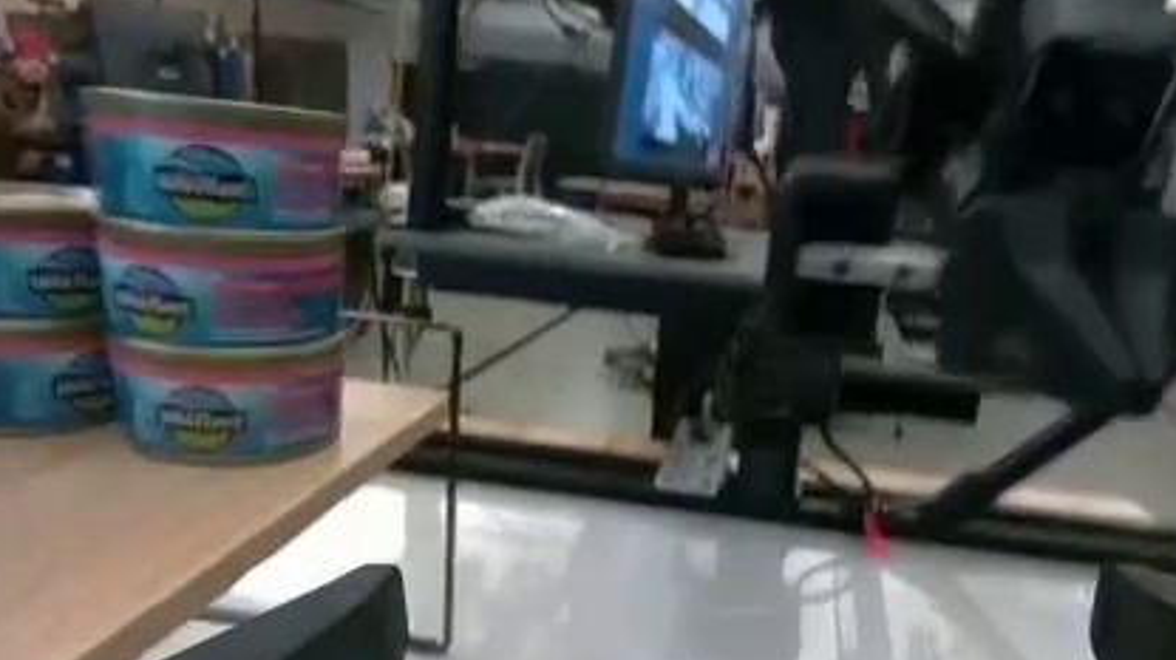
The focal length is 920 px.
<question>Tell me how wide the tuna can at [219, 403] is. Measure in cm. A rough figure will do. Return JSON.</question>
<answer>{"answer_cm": 4}</answer>
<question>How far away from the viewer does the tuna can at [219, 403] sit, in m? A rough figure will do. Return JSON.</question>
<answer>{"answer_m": 0.32}</answer>
